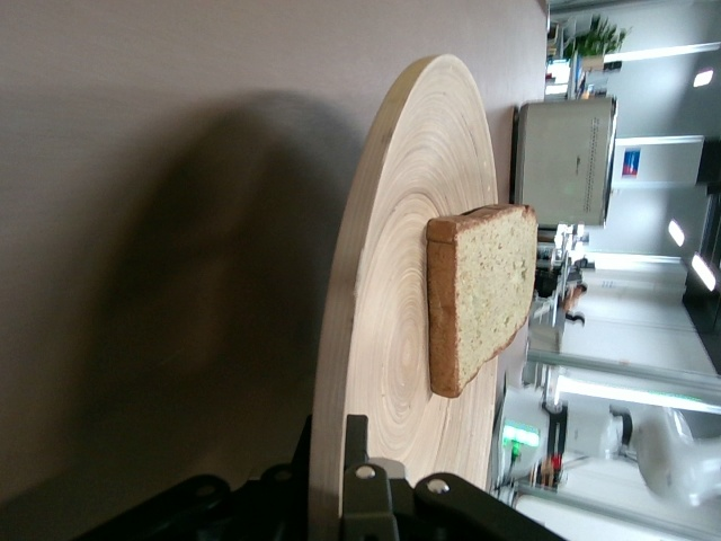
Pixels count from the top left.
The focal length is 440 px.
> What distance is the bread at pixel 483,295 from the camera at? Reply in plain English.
28.5 cm from the camera.
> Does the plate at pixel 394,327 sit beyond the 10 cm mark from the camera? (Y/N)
Y
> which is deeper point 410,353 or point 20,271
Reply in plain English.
Point 410,353 is more distant.
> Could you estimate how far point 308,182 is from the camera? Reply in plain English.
The depth is 22.2 cm.
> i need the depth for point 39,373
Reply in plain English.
11.4 cm from the camera.
